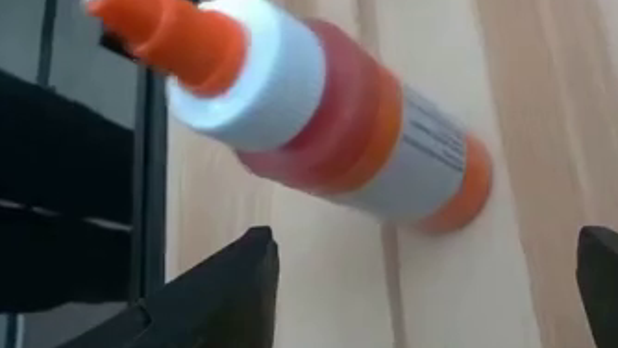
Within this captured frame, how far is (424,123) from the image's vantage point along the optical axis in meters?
0.140

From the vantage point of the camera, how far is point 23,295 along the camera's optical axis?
0.889 m

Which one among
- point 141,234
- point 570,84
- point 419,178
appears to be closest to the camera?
point 419,178

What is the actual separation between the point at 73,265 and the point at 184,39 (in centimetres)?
90.0

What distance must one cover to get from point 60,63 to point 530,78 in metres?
1.990

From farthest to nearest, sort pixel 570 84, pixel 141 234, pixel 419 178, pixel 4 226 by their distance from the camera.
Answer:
pixel 4 226
pixel 141 234
pixel 570 84
pixel 419 178

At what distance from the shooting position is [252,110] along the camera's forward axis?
0.105 meters

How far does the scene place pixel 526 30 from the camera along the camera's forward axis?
0.583 ft

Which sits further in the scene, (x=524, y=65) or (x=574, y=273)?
(x=524, y=65)

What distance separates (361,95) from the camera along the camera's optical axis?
0.118 metres

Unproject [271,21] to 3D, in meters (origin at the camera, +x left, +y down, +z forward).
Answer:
(0.006, -0.027, 0.106)

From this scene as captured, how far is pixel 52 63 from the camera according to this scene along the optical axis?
1980 millimetres

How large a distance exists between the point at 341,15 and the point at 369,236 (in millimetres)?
85

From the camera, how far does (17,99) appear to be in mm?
811

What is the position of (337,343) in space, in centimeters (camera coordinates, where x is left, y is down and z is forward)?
(-0.9, 5.2, 19.0)

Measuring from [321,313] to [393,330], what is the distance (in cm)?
2.7

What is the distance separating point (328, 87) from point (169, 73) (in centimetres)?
2.9

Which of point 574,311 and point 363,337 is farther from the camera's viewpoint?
point 363,337

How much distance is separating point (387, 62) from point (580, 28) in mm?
65

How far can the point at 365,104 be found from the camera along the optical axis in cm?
11.9

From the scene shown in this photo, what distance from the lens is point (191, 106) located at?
0.108m

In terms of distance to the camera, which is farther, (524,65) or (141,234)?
(141,234)

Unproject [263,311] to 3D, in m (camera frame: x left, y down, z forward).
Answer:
(0.007, 0.021, 0.096)
